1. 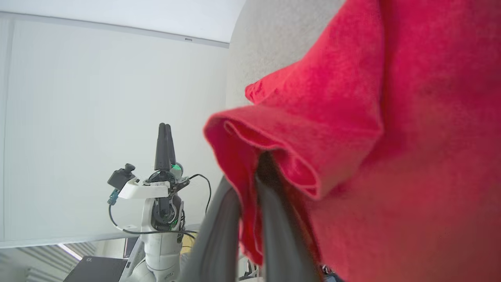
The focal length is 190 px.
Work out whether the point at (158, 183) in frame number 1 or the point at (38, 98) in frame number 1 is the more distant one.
The point at (38, 98) in frame number 1
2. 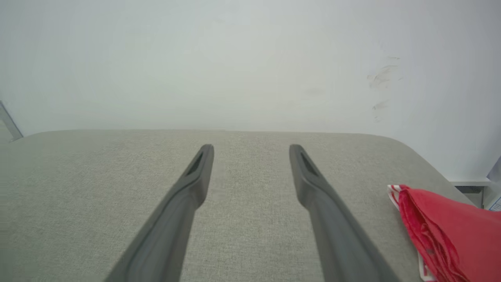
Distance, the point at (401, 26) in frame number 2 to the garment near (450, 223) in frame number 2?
53.2 cm
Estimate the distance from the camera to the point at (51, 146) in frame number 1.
71.1 cm
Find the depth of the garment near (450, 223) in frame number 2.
20.4 cm
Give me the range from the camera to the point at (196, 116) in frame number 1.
87.0 cm
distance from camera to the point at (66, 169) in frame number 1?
73.0 cm
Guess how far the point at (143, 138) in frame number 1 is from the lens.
80.3 cm
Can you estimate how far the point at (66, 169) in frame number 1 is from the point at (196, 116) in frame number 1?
55.2 cm
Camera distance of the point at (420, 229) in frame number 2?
22.0 cm
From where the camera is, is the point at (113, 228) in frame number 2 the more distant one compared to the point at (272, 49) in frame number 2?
Nope
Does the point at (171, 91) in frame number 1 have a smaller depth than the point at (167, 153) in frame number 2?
Nope
